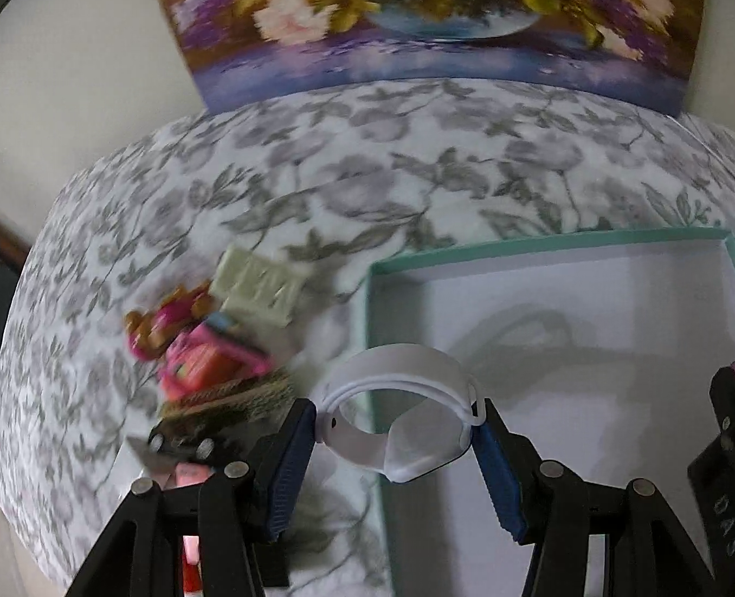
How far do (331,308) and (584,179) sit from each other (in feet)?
0.702

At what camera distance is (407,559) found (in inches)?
5.41

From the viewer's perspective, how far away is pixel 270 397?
0.570 ft

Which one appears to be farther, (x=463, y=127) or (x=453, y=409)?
(x=463, y=127)

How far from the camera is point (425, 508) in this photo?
5.81 inches

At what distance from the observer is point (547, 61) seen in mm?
238

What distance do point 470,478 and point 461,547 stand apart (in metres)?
0.041

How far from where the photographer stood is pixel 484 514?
0.139 m

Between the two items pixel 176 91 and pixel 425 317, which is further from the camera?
pixel 176 91

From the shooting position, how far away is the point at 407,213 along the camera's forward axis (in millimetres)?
221

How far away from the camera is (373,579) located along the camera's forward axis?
137mm

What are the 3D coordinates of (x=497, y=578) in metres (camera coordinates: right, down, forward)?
(0.068, 0.151, 0.122)

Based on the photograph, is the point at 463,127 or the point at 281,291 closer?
the point at 281,291

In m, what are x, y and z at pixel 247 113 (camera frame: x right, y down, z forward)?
(-0.143, -0.218, 0.330)

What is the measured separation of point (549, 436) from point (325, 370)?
0.133 m

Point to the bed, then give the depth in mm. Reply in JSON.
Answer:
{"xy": [336, 176], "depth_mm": 251}

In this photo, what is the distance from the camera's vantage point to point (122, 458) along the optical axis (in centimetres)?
17.0

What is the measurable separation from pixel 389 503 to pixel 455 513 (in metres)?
0.036
